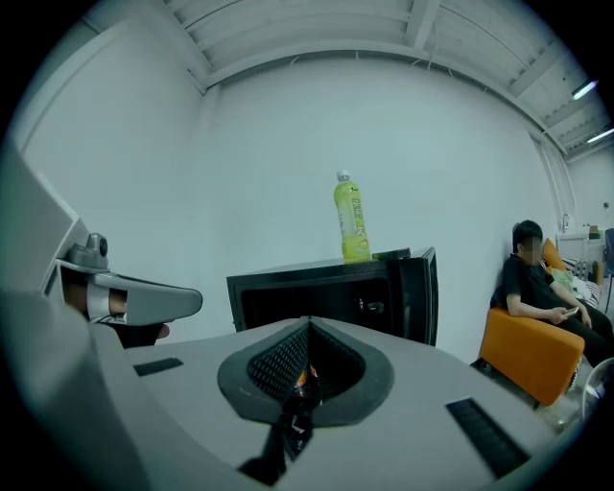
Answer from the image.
Q1. Report the depth value at the surface at column 338, row 127. (in cm)
A1. 67.4 centimetres.

Q2. delta depth the surface at column 242, row 256 vs the bottle @ column 351, row 219, in cm?
A2. 40.8 centimetres.

Q3. please estimate depth for the surface at column 252, row 145
(in cm)
A3. 72.9 centimetres.

Q4. What's the 3D distance the surface at column 287, row 159 to the bottle @ column 351, row 219, in cm?
A4. 60.4 centimetres.

Q5. If I'm looking through this camera, how far away is the surface at column 243, row 286, in cm?
A5. 29.7 centimetres.

Q6. Could you work out the distance between the surface at column 338, row 127 and the surface at column 252, row 145, in cm?
A6. 50.7 centimetres.

Q7. How far is the surface at column 287, row 159 from me, looking through this camera, in cm?
A7. 69.9 centimetres.

Q8. Let me know whether the surface at column 198, row 178 is farther from the camera than 40 centimetres. True or false?
A8. True.

